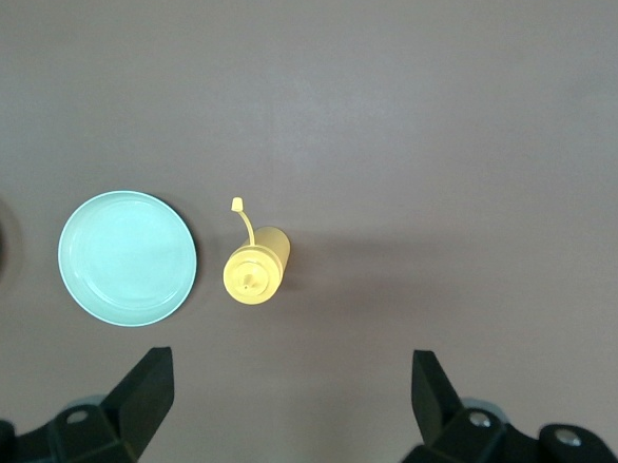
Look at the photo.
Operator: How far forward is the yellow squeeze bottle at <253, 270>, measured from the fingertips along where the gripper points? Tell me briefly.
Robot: Around 26.8 cm to go.
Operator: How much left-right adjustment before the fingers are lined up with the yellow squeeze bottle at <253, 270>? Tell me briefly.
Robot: Roughly 6.1 cm left.
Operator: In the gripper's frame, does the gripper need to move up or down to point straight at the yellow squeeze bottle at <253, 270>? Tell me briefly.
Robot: Move the gripper down.
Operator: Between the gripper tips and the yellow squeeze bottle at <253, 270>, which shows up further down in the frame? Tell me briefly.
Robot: The gripper tips are further down in the frame.
